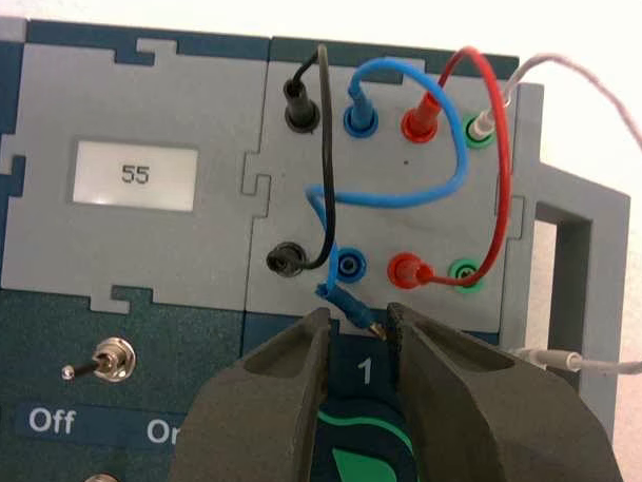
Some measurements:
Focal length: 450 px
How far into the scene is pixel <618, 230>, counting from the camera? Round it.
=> 17 cm
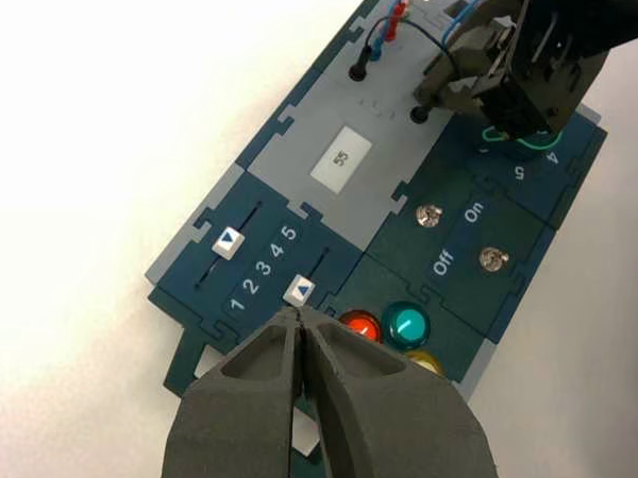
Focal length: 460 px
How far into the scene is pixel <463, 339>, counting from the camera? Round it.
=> 32 cm
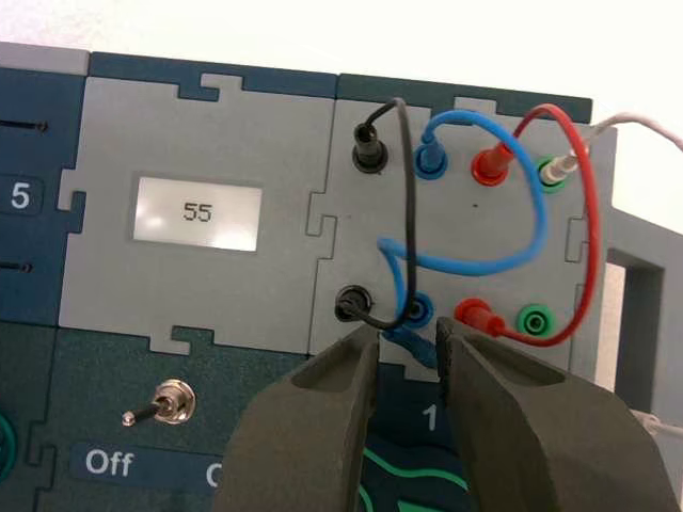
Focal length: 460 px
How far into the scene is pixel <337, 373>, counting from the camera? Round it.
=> 10 cm
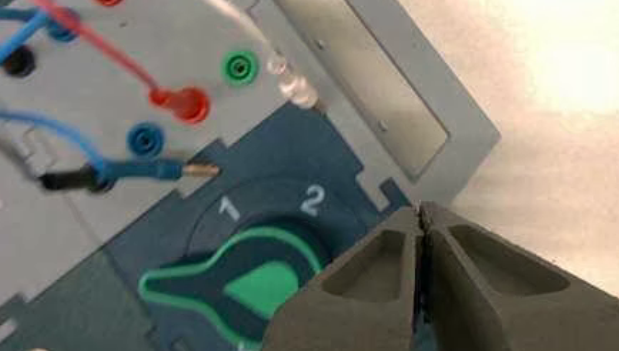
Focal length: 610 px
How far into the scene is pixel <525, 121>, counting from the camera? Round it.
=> 29 cm
